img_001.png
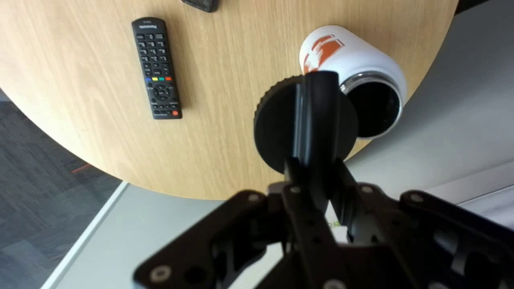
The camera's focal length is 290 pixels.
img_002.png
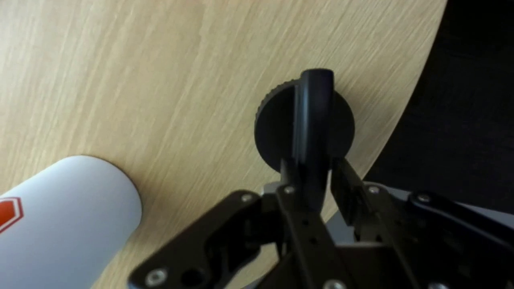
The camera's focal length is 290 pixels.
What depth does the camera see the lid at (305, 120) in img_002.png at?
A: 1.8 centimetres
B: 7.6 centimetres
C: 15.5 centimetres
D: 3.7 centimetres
C
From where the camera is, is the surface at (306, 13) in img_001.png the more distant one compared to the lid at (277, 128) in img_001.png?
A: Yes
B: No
A
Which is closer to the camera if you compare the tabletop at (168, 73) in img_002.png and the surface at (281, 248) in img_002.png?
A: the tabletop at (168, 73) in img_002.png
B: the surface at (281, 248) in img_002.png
B
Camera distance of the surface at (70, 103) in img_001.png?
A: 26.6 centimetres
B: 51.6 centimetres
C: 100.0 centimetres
B
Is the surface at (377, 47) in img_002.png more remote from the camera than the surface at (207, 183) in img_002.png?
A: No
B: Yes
A
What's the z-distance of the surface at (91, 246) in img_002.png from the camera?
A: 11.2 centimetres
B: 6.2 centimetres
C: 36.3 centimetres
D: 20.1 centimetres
D
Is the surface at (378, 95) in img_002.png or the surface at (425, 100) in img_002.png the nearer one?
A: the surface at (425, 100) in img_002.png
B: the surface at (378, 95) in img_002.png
B
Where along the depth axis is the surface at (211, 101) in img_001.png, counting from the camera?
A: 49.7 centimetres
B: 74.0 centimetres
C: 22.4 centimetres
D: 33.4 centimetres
A
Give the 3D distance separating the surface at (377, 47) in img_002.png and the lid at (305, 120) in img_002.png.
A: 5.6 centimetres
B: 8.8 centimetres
B
